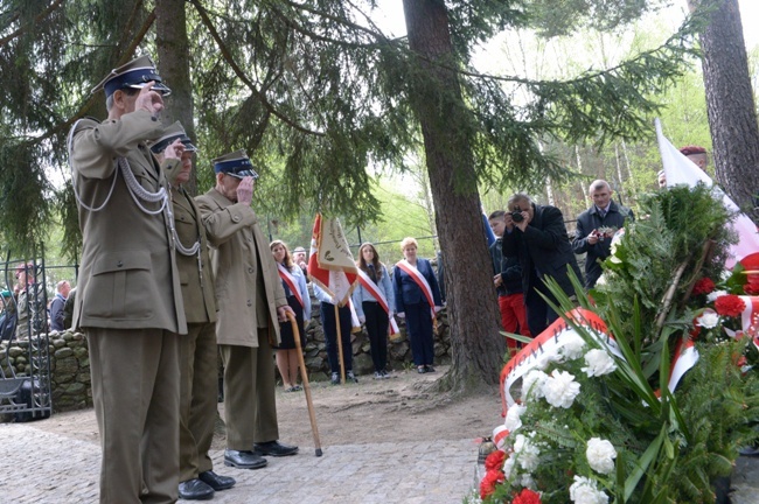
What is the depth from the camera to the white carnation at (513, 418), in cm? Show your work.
Edge pixels: (518, 404), (510, 432)
Actual size parallel to the image plane ≈ 9.9 cm
Size in pixels = √((518 - 510)² + (432 - 404)²) = 29 px
Focal length ≈ 870 px
Distance = focal length · actual size / size in pixels = 870 · 9.9 / 29 = 297.0 cm
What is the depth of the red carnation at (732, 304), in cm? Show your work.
Edge pixels: (714, 305), (746, 305)
Actual size parallel to the image plane ≈ 11.4 cm
Size in pixels = 746 - 714 = 32 px
Distance = focal length · actual size / size in pixels = 870 · 11.4 / 32 = 309.9 cm
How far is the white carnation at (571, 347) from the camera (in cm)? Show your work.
Edge pixels: (572, 330), (572, 359)
Actual size parallel to the image plane ≈ 9.9 cm
Size in pixels = 359 - 330 = 29 px
Distance = focal length · actual size / size in pixels = 870 · 9.9 / 29 = 297.0 cm
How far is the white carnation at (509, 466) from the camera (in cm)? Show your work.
Edge pixels: (512, 454), (506, 478)
Actual size parallel to the image plane ≈ 8.1 cm
Size in pixels = √((512 - 506)² + (478 - 454)²) = 25 px
Distance = focal length · actual size / size in pixels = 870 · 8.1 / 25 = 281.9 cm
